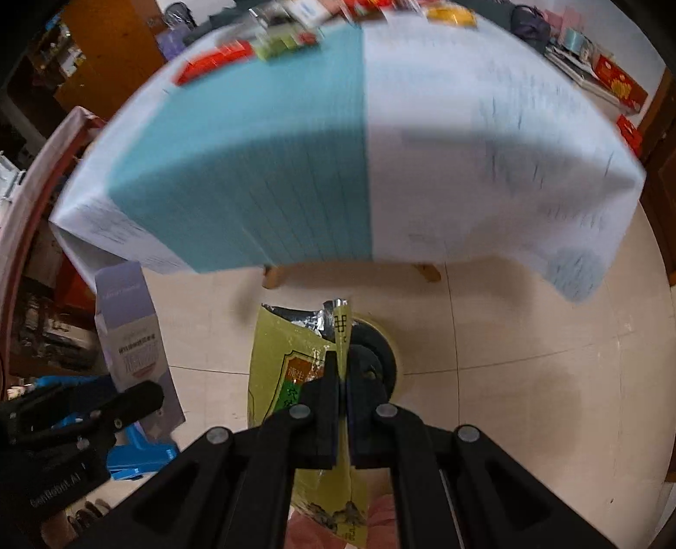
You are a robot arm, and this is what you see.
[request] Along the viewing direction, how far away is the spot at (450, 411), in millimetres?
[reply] Close to 621 mm.
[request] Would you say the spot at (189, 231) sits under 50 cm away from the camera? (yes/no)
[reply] yes
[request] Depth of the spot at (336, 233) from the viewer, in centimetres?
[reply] It's roughly 22.5 cm from the lens.
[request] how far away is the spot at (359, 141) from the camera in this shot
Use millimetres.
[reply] The spot at (359, 141) sits about 135 mm away.
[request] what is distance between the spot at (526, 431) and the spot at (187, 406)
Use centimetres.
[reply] Approximately 111.5 cm.
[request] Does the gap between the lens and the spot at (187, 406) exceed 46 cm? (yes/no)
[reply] yes
